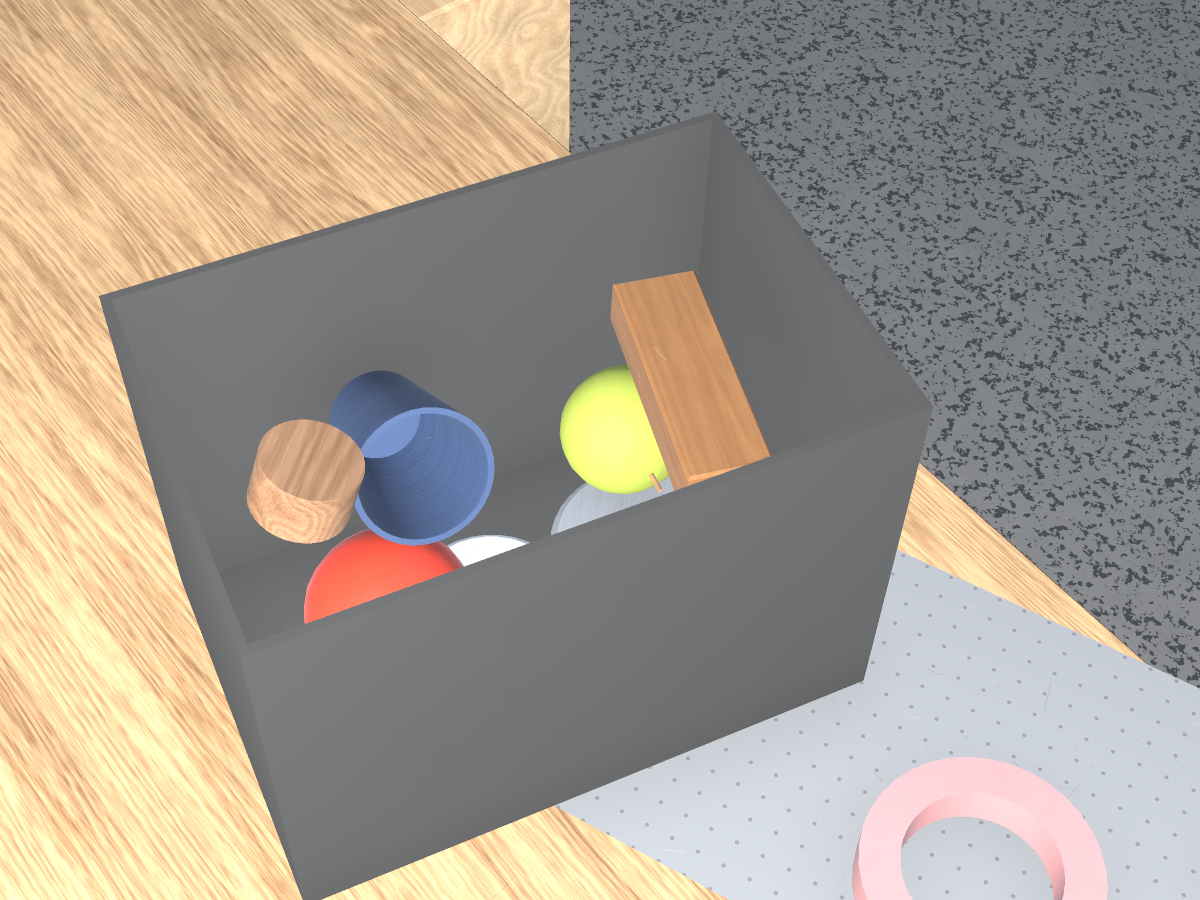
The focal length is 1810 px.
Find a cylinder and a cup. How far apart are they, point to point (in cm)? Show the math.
Cylinder: pixel (305, 481), depth ~ 77.9 cm
Cup: pixel (413, 459), depth ~ 89.4 cm
Gap across the image ~ 3.6 cm
Depth gap = 89.4 - 77.9 = 11.5 cm
Straight-line distance = sqrt(gap across the image**2 + depth gap**2) = sqrt(3.6**2 + 11.5**2) = 12.1 cm
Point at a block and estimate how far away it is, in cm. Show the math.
Pixel: (685, 378)
Opposite edges: (637, 390), (729, 356)
Size in the image = sqrt((729 - 637)**2 + (390 - 356)**2) = 98 px
True size ~ 4.6 cm
Depth = focal length * true size / size in the image = 1810 * 4.6 / 98 = 85.0 cm
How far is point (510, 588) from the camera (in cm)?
71.9
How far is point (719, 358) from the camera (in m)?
0.836
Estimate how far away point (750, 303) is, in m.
0.894
